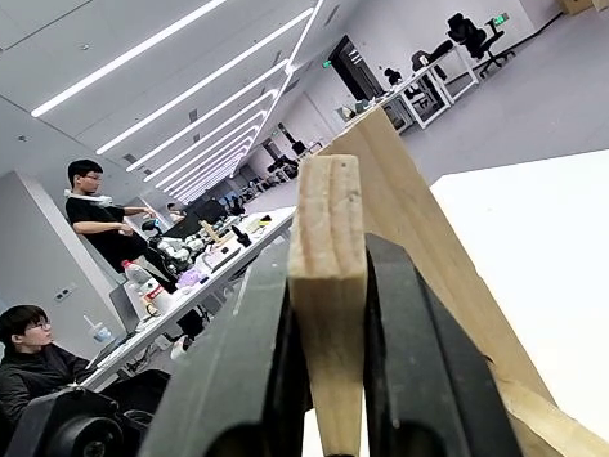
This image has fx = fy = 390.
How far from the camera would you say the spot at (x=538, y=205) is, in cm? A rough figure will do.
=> 47
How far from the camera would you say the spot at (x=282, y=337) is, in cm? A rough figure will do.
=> 6
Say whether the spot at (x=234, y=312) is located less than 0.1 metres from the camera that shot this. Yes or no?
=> yes
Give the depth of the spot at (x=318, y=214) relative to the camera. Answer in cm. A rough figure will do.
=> 8
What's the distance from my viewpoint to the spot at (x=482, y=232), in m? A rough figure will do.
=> 0.51
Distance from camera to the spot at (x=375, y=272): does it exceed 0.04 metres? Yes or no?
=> yes
